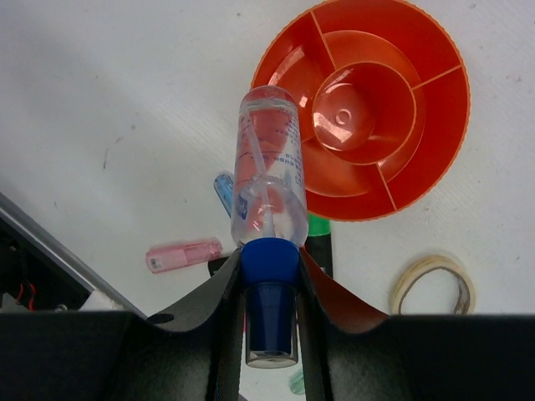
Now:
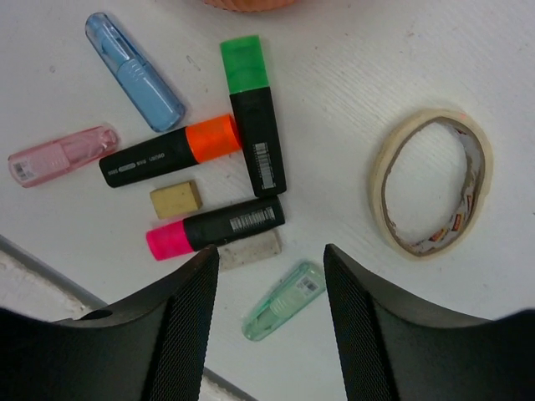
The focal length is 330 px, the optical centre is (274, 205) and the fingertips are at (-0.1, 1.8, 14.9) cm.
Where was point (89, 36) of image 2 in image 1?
[216, 188]
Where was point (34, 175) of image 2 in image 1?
[162, 267]
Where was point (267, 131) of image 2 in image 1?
[326, 262]
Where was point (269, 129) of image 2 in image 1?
[327, 261]
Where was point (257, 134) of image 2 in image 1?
[320, 262]
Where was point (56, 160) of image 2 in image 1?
[179, 259]
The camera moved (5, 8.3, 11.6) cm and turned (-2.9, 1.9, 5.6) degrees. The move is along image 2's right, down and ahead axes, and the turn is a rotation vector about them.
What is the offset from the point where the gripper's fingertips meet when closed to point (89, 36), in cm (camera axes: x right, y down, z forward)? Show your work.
In image 1: (216, 188)
Lens distortion: small
With the camera's turn undone = (216, 188) rotated by (2.9, -1.9, -5.6) degrees = (202, 177)
Parallax in y = 177 - 36 = 141 px
Pixels from centre = 177 - 205 = -28 px
Depth = (focal length * move down - pixels from centre * move ahead) / parallax = (330 * 8.3 - (-28) * 11.6) / 141 = (2739 - (-324.8)) / 141 = 3063.8 / 141 = 21.7 cm
Right of the camera: about -12.3 cm
Down from the camera: about -11.3 cm
From the fingertips = (right, down, depth) - fingertips = (-12.3, -11.3, 21.7) - (-0.1, 1.8, 14.9) = (-12.2, -13.1, 6.8) cm
Would the fingertips close on that exact spot? no
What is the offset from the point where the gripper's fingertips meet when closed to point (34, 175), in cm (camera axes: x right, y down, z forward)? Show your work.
In image 1: (162, 267)
Lens distortion: small
With the camera's turn undone = (162, 267) rotated by (2.9, -1.9, -5.6) degrees = (157, 262)
Parallax in x = 157 - 34 = 123 px
Pixels from centre = 157 - 274 = -117 px
Depth = (focal length * move right - pixels from centre * move ahead) / parallax = (330 * 5 - (-117) * 11.6) / 123 = (1650 - (-1357.2)) / 123 = 3007.2 / 123 = 24.4 cm
Right of the camera: about -18.0 cm
Down from the camera: about -2.3 cm
From the fingertips = (right, down, depth) - fingertips = (-18.0, -2.3, 24.4) - (-0.1, 1.8, 14.9) = (-17.9, -4.1, 9.5) cm
Would the fingertips close on that exact spot? no
